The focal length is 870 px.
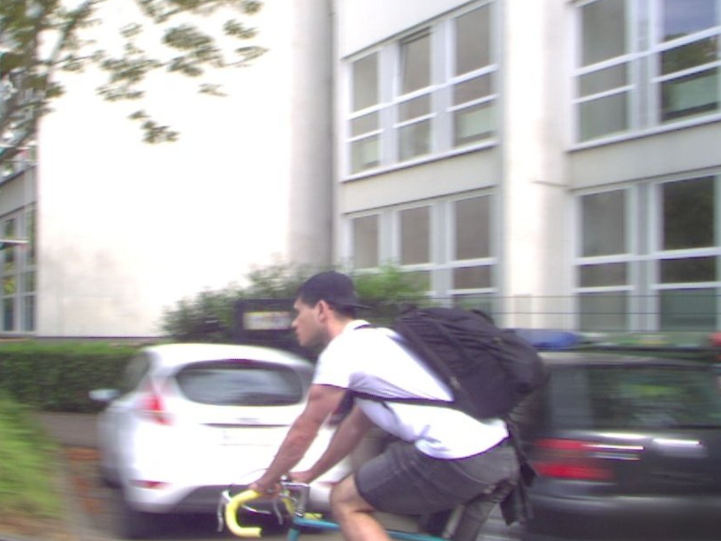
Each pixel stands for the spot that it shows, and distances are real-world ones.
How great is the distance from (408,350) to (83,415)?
12.9 meters

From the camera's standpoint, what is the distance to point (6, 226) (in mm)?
21559

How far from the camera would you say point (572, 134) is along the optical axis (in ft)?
60.4

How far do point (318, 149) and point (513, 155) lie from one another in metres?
7.27

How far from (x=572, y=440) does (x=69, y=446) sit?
10020 mm

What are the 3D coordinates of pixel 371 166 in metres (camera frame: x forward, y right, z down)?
(24.45, 0.25, -2.75)

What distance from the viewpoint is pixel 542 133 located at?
17.9m

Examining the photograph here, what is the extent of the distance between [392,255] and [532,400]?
17451mm

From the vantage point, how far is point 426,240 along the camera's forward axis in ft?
76.3

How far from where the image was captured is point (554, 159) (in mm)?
18127

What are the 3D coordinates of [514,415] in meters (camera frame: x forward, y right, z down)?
(2.70, 0.47, 0.43)

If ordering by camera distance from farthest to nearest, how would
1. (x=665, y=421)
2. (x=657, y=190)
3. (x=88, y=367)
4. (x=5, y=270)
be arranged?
1. (x=5, y=270)
2. (x=657, y=190)
3. (x=88, y=367)
4. (x=665, y=421)

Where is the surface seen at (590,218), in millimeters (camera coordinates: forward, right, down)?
(18565, 4704, -991)

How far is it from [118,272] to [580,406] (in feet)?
59.7

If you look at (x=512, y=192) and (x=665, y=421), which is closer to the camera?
(x=665, y=421)

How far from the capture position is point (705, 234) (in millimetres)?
21302

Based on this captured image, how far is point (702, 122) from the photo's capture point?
16040 millimetres

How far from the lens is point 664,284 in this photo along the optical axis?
64.4ft

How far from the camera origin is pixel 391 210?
66.3 feet

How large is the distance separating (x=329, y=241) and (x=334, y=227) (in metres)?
0.39

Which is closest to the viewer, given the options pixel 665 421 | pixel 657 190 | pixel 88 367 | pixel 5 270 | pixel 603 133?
pixel 665 421

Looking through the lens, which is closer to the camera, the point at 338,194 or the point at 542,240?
the point at 542,240
